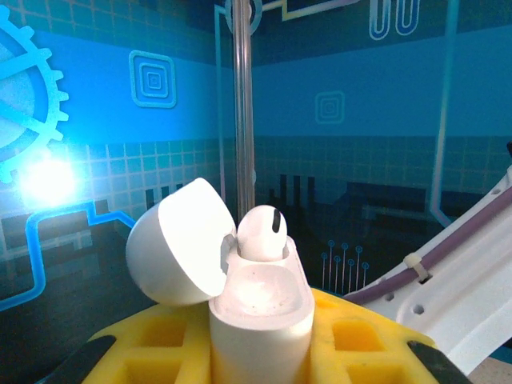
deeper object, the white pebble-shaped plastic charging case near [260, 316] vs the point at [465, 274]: the point at [465, 274]
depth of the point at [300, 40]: 75.9 cm
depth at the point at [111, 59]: 60.4 cm
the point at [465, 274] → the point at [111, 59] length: 66.3 cm
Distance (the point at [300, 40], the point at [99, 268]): 68.9 cm
